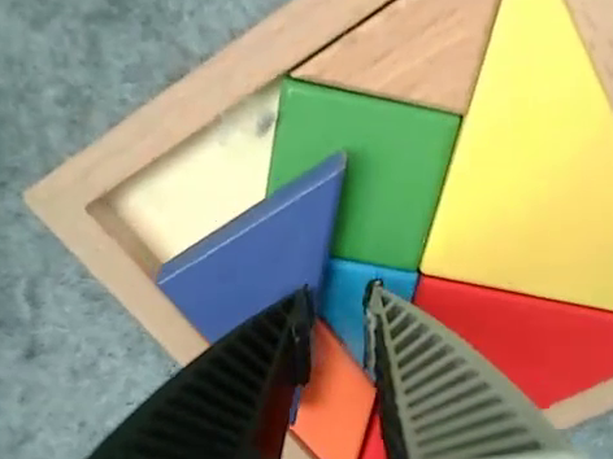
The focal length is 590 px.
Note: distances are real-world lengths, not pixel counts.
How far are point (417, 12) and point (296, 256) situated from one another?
5.4cm

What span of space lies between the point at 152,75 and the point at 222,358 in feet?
0.200

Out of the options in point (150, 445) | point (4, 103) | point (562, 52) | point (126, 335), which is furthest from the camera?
point (126, 335)

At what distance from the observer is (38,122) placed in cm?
13.1

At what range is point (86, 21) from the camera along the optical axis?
0.397 feet

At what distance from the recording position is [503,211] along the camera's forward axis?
0.122 metres

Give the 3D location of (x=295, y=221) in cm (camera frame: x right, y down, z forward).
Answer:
(-0.2, -0.2, 11.9)

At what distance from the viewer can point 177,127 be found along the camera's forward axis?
0.393 feet

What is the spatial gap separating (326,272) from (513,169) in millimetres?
46

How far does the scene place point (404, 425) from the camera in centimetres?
8.8

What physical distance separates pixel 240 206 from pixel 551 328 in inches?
3.00

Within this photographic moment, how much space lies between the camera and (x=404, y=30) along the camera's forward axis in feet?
0.353

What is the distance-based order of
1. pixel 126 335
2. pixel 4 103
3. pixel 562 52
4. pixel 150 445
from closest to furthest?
pixel 150 445 → pixel 562 52 → pixel 4 103 → pixel 126 335

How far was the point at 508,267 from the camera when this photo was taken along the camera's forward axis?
127 millimetres

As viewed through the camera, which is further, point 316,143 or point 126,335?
point 126,335

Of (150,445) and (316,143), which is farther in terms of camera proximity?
(316,143)

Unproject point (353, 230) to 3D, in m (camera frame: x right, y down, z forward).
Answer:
(0.010, 0.000, 0.125)

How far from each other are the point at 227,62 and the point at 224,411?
6.4 cm

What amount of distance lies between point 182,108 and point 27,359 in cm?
8.7

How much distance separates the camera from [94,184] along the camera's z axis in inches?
4.98

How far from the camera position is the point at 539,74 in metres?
0.109

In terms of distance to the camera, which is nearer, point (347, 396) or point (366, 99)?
point (366, 99)

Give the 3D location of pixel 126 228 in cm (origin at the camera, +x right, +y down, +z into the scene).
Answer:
(-4.0, 0.0, 13.5)
